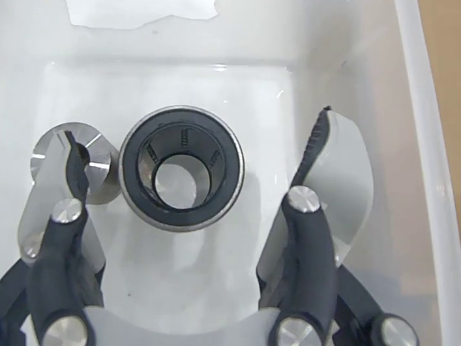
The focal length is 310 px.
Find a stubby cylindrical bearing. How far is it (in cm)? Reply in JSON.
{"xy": [182, 160], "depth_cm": 19.7}
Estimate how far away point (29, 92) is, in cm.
20.5
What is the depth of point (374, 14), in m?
0.130
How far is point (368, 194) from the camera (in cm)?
8.9
